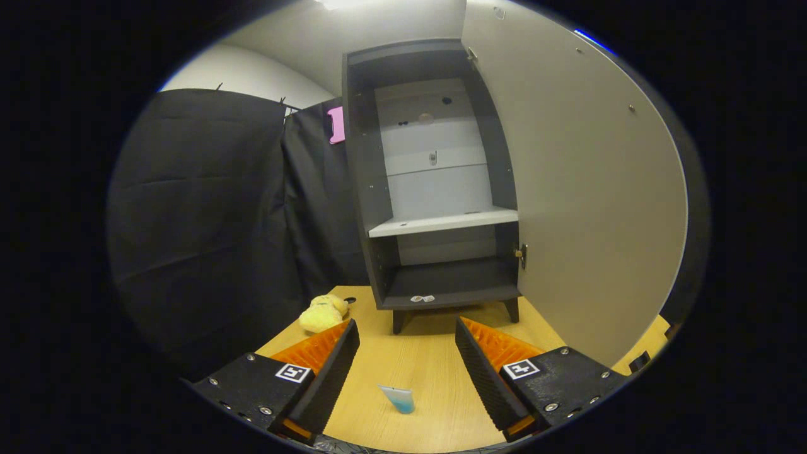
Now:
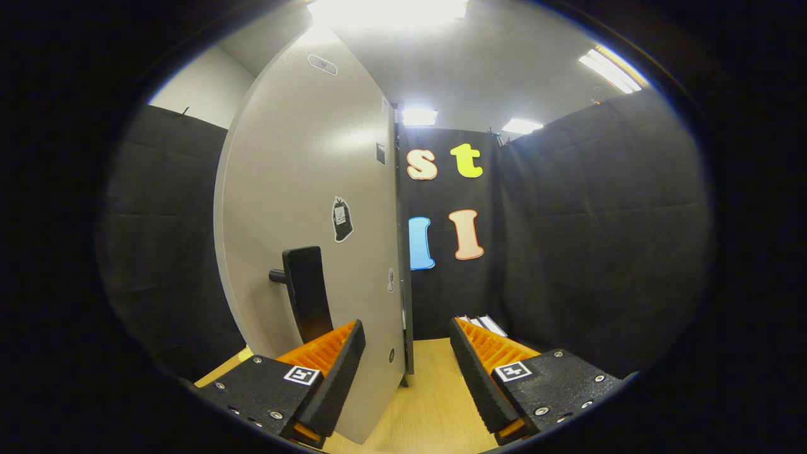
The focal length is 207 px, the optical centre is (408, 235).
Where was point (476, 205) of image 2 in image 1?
hidden
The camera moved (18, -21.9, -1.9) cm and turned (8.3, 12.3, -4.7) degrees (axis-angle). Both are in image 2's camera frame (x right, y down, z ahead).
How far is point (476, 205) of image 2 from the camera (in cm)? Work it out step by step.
In image 1: hidden, so can't triangulate
Estimated depth ≈ 115.7 cm
